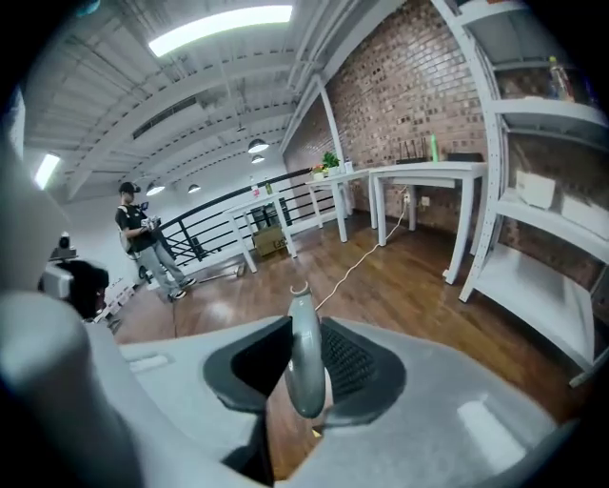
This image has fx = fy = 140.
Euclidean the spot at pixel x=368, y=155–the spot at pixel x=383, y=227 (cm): 115
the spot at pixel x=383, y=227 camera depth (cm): 129
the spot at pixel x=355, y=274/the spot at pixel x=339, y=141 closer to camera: spot at pixel x=355, y=274
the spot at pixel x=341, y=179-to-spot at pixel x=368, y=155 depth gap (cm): 33
